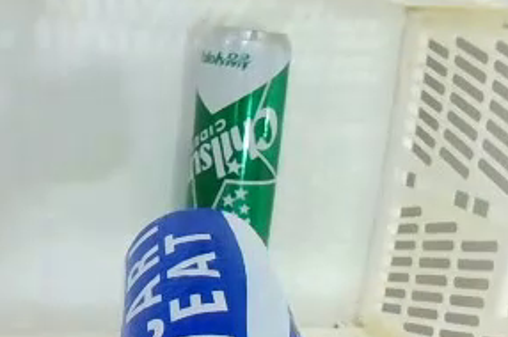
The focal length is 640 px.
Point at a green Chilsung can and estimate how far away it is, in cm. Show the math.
Position in the image: (238, 128)
Endpoints: (192, 126), (281, 135)
Size in the image = √((281 - 192)² + (135 - 126)²) = 89 px
Real size ≈ 5.0 cm
Depth = focal length × real size / size in the image = 640 × 5.0 / 89 = 36.0 cm
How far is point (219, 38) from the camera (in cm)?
34.5
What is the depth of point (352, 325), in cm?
46.3
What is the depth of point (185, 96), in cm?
38.4
